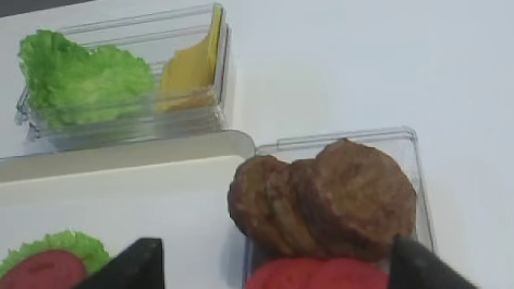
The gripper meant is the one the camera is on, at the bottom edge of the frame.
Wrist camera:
The distance separating the brown patty at (251, 214) from the fingertips is 25.6 centimetres.
